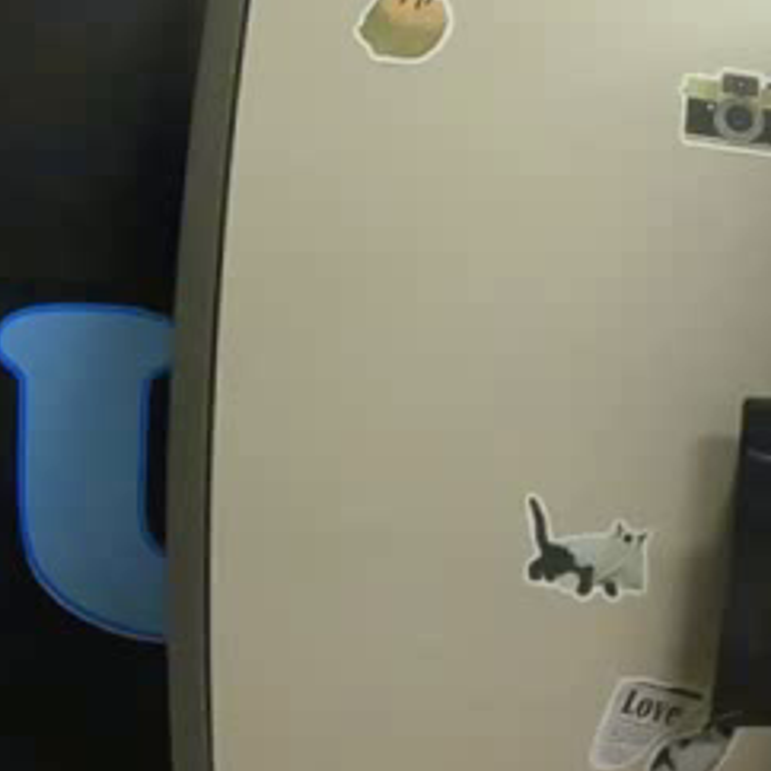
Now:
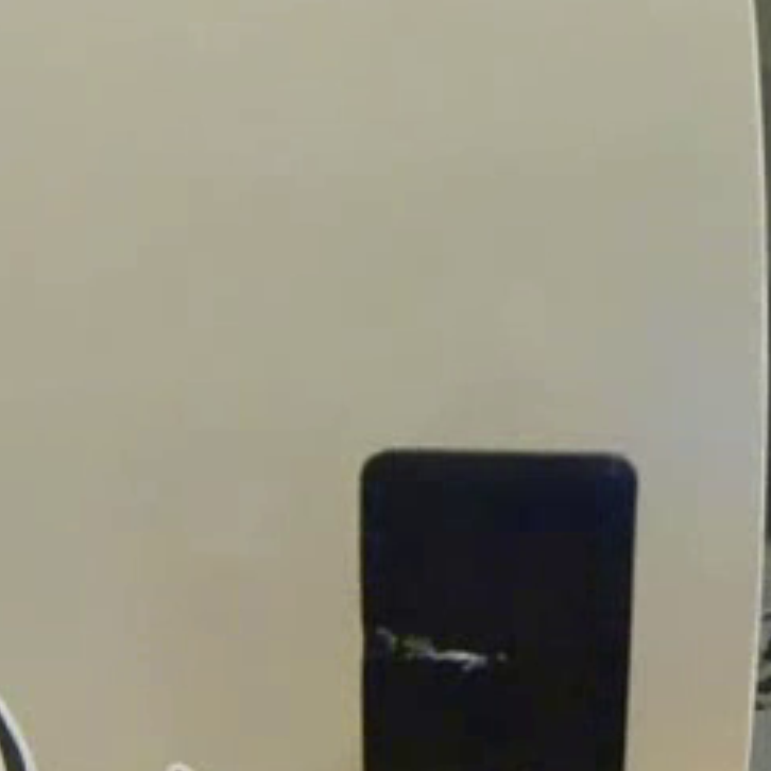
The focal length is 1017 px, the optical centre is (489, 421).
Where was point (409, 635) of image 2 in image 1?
[760, 451]
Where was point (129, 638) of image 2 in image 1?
[607, 467]
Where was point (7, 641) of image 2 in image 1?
[548, 471]
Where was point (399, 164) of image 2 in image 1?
[724, 291]
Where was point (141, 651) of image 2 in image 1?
[612, 472]
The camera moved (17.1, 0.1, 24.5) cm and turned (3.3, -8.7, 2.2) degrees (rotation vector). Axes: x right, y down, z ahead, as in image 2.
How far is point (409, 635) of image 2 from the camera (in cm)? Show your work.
Same point in image 1: (760, 451)
Lens distortion: too large to triangulate
Estimated depth ≈ 11.5 cm
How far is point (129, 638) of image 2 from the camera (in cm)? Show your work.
Same point in image 1: (607, 467)
Lens distortion: too large to triangulate
Estimated depth ≈ 15.5 cm
